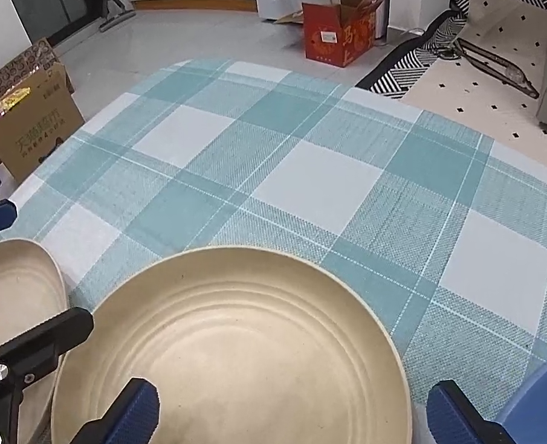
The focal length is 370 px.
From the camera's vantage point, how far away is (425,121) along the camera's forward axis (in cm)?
32.0

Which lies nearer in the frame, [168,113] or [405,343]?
[405,343]

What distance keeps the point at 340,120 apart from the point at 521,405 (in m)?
0.283

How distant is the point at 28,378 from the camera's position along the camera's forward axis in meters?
0.115

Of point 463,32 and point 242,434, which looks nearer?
point 242,434

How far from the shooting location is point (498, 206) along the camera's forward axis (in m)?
0.251

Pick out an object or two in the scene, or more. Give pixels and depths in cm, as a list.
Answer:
- table (336,159): 29.8 cm
- cardboard box (34,128): 100.1 cm
- red box (339,29): 116.9 cm

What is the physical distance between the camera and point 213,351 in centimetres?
20.9

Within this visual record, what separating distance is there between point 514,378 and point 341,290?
12.1 centimetres

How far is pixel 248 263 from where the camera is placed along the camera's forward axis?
0.220 meters

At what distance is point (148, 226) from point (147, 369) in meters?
0.115

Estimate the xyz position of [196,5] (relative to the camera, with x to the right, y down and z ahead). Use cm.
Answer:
(-46.9, -133.3, 193.2)

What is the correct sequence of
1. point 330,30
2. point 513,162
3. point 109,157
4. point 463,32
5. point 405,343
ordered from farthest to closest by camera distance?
1. point 463,32
2. point 330,30
3. point 109,157
4. point 513,162
5. point 405,343

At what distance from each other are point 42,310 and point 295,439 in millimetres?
212

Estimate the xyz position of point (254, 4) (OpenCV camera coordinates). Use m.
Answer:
(-0.116, -1.173, 1.730)

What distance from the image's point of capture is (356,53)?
4.322 feet

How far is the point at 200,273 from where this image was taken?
22.4 cm

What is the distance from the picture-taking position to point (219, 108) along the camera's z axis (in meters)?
0.368
